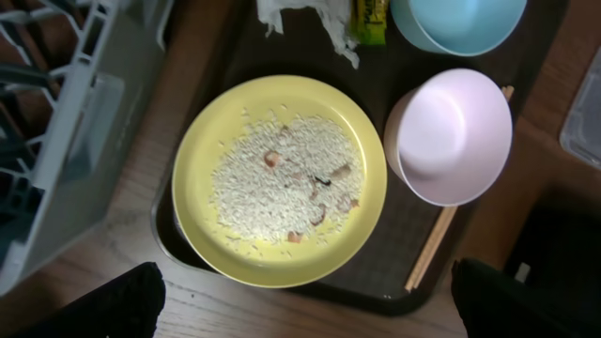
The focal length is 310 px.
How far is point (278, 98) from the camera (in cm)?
26.1
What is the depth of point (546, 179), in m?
0.363
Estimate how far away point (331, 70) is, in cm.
27.2
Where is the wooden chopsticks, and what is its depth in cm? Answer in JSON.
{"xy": [431, 249], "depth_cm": 33.4}
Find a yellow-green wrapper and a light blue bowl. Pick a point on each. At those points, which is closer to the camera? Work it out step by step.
Yellow-green wrapper: pixel (369, 22), depth ~ 26.4 cm
Light blue bowl: pixel (458, 23), depth ~ 29.4 cm
Comparison: 26.4 < 29.4
Closer to the camera: yellow-green wrapper
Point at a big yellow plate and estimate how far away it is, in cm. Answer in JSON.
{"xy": [203, 149], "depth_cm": 25.3}
